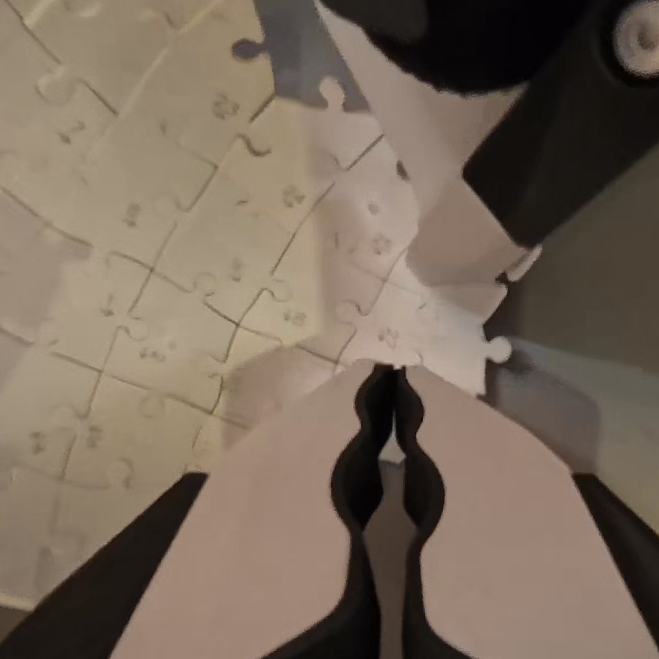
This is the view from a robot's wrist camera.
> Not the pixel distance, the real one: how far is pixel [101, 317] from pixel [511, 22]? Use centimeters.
about 10.0 cm
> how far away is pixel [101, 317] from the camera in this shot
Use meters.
about 0.137 m
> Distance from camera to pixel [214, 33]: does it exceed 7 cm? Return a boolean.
true
